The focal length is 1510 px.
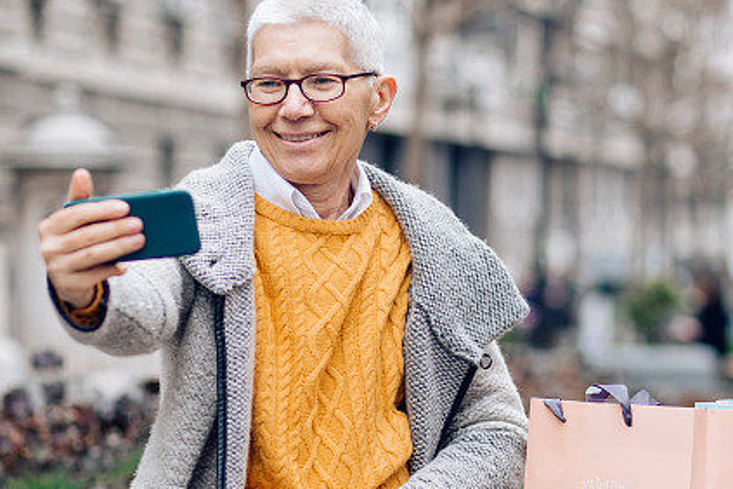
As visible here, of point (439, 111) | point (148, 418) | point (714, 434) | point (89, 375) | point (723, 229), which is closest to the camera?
point (714, 434)

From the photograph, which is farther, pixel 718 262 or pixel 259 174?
pixel 718 262

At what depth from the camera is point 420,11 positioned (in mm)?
14918

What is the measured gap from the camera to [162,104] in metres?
21.9

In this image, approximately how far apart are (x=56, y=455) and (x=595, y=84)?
26438 millimetres

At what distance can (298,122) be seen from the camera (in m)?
3.19

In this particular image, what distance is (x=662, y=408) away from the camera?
111 inches

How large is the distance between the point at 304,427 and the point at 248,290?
32cm

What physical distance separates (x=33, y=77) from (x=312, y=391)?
15.8 meters

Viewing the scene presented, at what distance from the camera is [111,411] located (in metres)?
6.82

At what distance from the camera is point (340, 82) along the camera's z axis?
3.17 metres

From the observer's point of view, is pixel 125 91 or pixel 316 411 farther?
pixel 125 91

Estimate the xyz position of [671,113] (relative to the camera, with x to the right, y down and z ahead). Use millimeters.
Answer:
(6276, -2701, 30903)

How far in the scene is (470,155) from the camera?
36772mm

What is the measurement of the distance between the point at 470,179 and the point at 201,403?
34.0 m

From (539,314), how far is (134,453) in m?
14.0

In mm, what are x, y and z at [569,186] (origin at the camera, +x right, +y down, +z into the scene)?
(5725, -1646, 42512)

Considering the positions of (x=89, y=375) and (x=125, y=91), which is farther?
(x=125, y=91)

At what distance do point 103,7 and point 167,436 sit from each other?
58.5 feet

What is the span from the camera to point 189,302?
117 inches

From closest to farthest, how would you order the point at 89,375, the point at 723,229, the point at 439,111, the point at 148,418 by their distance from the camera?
the point at 148,418 → the point at 89,375 → the point at 439,111 → the point at 723,229

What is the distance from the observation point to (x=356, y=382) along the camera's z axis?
3130 mm

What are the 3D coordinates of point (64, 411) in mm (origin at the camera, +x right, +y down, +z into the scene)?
(-1361, 758, 6917)
